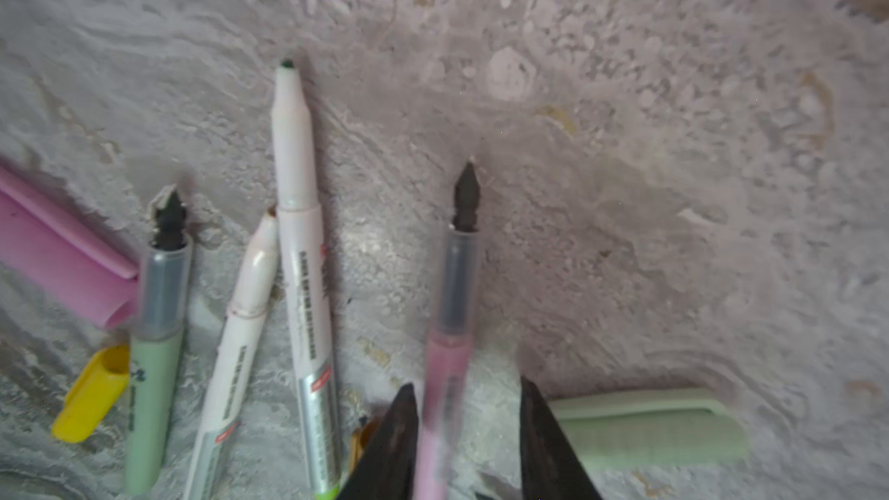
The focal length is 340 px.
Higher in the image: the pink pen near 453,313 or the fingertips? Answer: the pink pen near 453,313
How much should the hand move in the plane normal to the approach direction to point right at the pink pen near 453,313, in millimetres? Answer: left by 2, then up by 26
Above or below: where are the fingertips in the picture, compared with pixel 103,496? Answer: above
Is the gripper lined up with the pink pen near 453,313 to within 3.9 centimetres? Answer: yes
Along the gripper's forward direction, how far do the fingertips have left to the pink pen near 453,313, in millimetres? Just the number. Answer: 5
